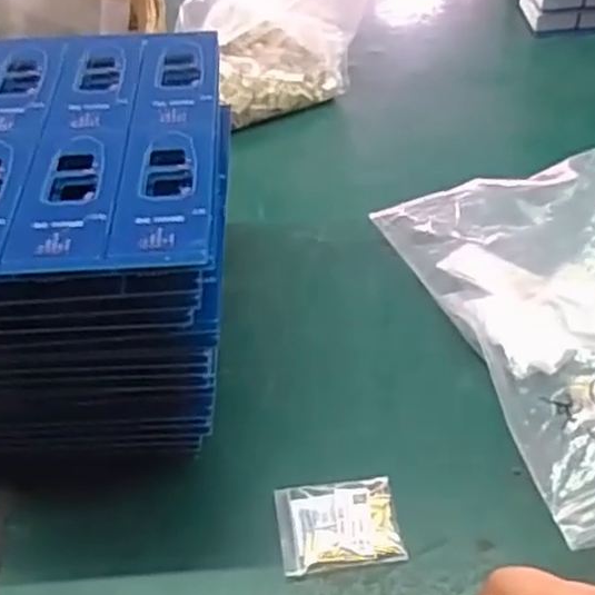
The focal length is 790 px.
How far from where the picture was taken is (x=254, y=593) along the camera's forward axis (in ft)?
1.23

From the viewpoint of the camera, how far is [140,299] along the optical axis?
326 millimetres

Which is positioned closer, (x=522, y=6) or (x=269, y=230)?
(x=269, y=230)

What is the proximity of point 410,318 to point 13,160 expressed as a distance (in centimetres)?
25.1

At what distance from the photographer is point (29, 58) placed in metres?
0.42

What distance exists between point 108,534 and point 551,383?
0.768ft

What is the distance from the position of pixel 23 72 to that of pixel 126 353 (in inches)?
6.37

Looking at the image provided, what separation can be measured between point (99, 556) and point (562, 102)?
51.1cm

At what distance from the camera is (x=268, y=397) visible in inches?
17.66

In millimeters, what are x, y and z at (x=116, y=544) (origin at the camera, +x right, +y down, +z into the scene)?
(-90, 123, 396)

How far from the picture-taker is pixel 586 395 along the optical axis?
377mm

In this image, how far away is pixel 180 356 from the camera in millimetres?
360

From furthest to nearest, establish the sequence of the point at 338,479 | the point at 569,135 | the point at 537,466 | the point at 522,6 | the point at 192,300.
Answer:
the point at 522,6, the point at 569,135, the point at 338,479, the point at 537,466, the point at 192,300

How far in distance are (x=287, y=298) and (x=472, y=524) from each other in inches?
7.22

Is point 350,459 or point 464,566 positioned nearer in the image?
point 464,566

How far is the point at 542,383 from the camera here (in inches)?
15.45

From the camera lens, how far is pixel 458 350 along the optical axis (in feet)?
1.54

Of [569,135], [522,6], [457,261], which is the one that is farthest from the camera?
[522,6]

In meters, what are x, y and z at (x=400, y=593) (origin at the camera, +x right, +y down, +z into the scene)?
(0.049, 0.139, 0.371)

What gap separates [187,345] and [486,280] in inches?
8.67

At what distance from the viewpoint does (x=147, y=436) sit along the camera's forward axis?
0.41m

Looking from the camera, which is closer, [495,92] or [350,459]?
[350,459]

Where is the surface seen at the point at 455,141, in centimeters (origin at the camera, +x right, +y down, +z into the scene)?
(12.6, -12.4, 62.8)
